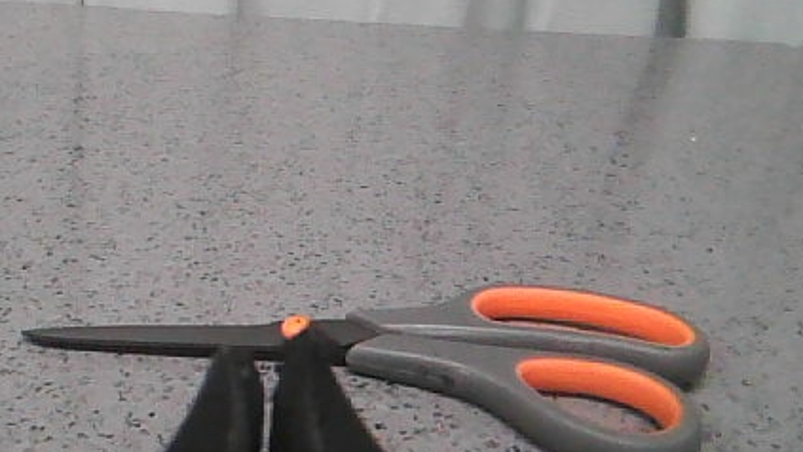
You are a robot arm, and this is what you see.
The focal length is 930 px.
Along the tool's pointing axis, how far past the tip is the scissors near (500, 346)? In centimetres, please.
14.4 centimetres

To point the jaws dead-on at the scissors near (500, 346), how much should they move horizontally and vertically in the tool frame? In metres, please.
Right: 0.071 metres and down: 0.081 metres

